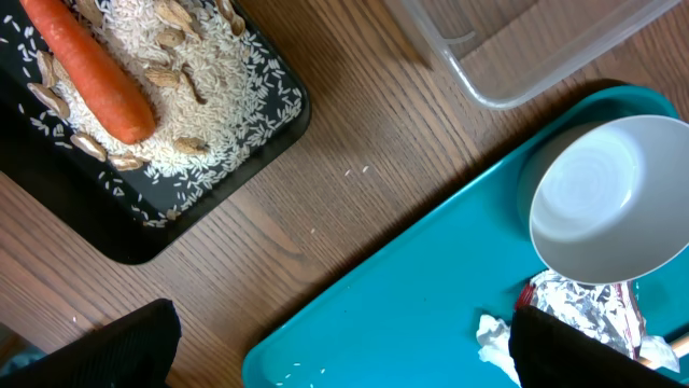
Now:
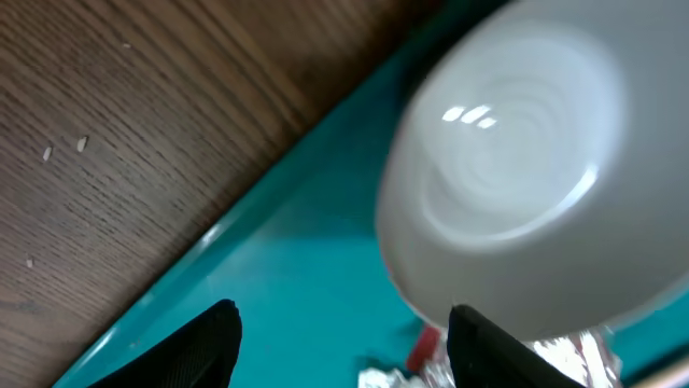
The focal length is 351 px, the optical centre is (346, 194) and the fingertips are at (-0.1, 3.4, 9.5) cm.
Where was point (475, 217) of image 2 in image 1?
[561, 221]
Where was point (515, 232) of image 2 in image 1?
[581, 230]
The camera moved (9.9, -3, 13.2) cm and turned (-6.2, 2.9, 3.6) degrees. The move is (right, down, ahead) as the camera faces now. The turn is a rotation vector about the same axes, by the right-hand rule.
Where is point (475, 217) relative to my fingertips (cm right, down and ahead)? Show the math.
In image 1: (561, 221)
Lens distortion: small
Corrected for the turn = (561, 221) rotated by (6.2, -2.9, -3.6) degrees = (537, 170)
Shift in x = 537 − 475 = 62 px
Pixels from centre = 537 − 346 = 191 px
Depth = (focal length × move right − pixels from centre × move ahead) / shift = (351 × 9.9 − 191 × 13.2) / 62 = (3474.9 − 2521.2) / 62 = 953.7 / 62 = 15.4 cm
Right of the camera = (x − centre x) × depth / focal length = (475 − 346) × 15.4 / 351 = 5.7 cm
Down from the camera = (y − centre y) × depth / focal length = (217 − 194) × 15.4 / 351 = 1.0 cm
From the fingertips = (right, down, depth) − fingertips = (5.7, 1.0, 15.4) − (-0.1, 3.4, 9.5) = (5.8, -2.4, 5.9) cm
Between the fingers? no
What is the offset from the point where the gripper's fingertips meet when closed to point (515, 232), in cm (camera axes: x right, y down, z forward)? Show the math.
In image 1: (581, 230)
Lens distortion: small
Corrected for the turn = (581, 230) rotated by (6.2, -2.9, -3.6) degrees = (556, 178)
Shift in y = 178 − 232 = -54 px
Pixels from centre = 178 − 194 = -16 px
Depth = (focal length × move down − pixels from centre × move ahead) / shift = (351 × (-3) − (-16) × 13.2) / (-54) = (-1053 − (-211.2)) / (-54) = -841.8 / (-54) = 15.6 cm
Right of the camera = (x − centre x) × depth / focal length = (515 − 346) × 15.6 / 351 = 7.5 cm
Down from the camera = (y − centre y) × depth / focal length = (232 − 194) × 15.6 / 351 = 1.7 cm
From the fingertips = (right, down, depth) − fingertips = (7.5, 1.7, 15.6) − (-0.1, 3.4, 9.5) = (7.6, -1.7, 6.1) cm
Between the fingers? no
